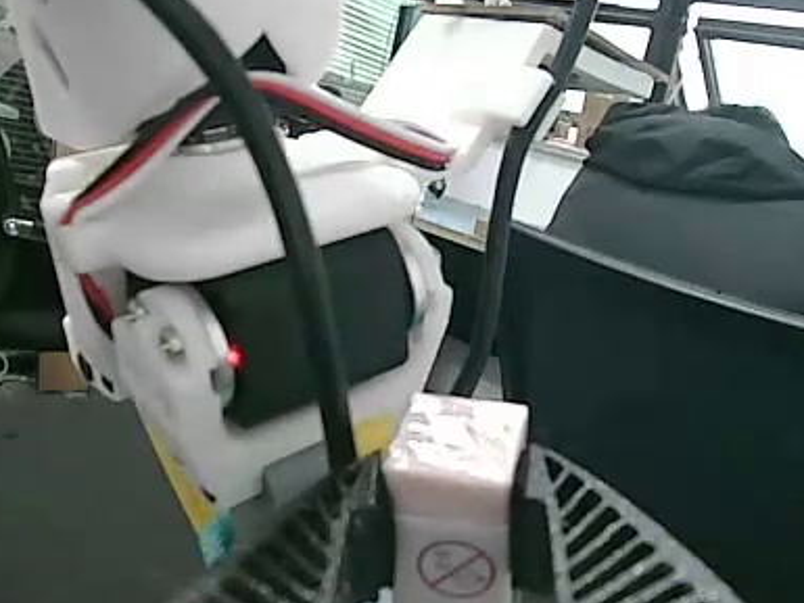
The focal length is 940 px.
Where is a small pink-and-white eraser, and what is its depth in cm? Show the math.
Position in the image: (454, 576)
Edge pixels: (393, 574), (509, 581)
Apparent size = sqrt((509 - 393)**2 + (581 - 574)**2) = 116 px
Actual size ~ 1.6 cm
Distance = focal length * actual size / apparent size = 940 * 1.6 / 116 = 13.0 cm
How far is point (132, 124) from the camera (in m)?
0.163
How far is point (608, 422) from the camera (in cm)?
79.0
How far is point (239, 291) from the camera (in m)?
0.167
